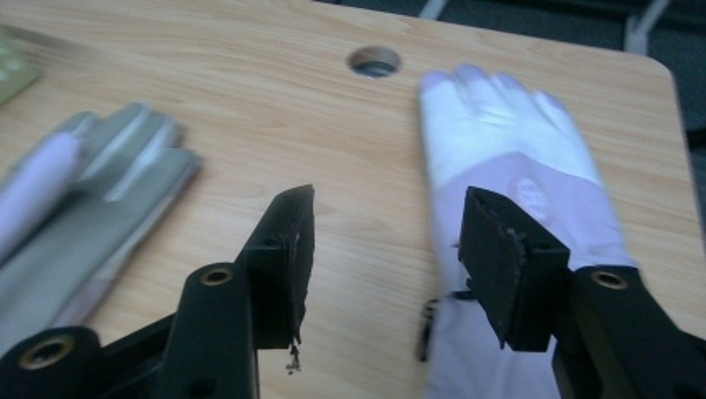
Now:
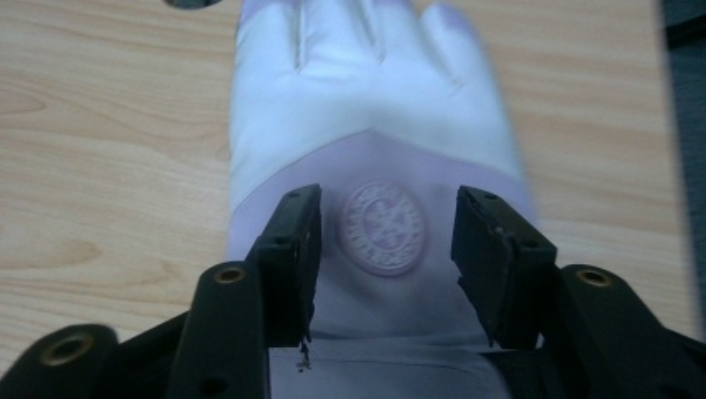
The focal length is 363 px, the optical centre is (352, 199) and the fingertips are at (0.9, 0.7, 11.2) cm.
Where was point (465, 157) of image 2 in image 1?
[572, 173]
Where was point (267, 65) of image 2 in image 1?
[452, 114]
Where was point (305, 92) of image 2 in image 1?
[482, 129]
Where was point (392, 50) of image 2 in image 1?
[524, 113]
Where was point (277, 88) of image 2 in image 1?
[462, 126]
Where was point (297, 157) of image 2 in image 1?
[478, 162]
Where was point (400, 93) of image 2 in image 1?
[533, 136]
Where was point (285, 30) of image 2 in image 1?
[458, 96]
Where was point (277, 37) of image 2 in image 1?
[455, 99]
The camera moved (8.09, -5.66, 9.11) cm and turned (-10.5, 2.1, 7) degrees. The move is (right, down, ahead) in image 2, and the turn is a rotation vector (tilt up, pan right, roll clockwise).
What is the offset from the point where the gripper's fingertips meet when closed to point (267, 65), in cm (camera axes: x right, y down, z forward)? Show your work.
Same point in image 1: (452, 114)
Lens distortion: small
With the camera's turn undone = (452, 114) rotated by (10.5, -2.1, -7) degrees = (428, 29)
Disparity in x = 428 - 267 = 161 px
Pixels from centre = 428 - 352 = 76 px
Depth = (focal length · move right - pixels from centre · move ahead) / disparity = (363 · 8.09 - 76 · 9.11) / 161 = (2936.67 - 692.36) / 161 = 2244.31 / 161 = 13.9 cm
Right of the camera = (x - centre x) · depth / focal length = (267 - 352) · 13.9 / 363 = -3.3 cm
Down from the camera = (y - centre y) · depth / focal length = (65 - 199) · 13.9 / 363 = -5.1 cm
From the fingertips = (right, down, depth) - fingertips = (-3.3, -5.1, 13.9) - (0.9, 0.7, 11.2) = (-4.2, -5.8, 2.7) cm
Would closing now pinch that exact spot? no
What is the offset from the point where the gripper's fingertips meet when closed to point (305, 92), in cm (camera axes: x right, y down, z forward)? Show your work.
Same point in image 1: (482, 129)
Lens distortion: small
With the camera's turn undone = (482, 129) rotated by (10.5, -2.1, -7) degrees = (460, 42)
Disparity in x = 460 - 305 = 155 px
Pixels from centre = 460 - 352 = 108 px
Depth = (focal length · move right - pixels from centre · move ahead) / disparity = (363 · 8.09 - 108 · 9.11) / 155 = (2936.67 - 983.88) / 155 = 1952.79 / 155 = 12.6 cm
Right of the camera = (x - centre x) · depth / focal length = (305 - 352) · 12.6 / 363 = -1.6 cm
Down from the camera = (y - centre y) · depth / focal length = (92 - 199) · 12.6 / 363 = -3.7 cm
From the fingertips = (right, down, depth) - fingertips = (-1.6, -3.7, 12.6) - (0.9, 0.7, 11.2) = (-2.5, -4.4, 1.4) cm
Would closing now pinch that exact spot? no
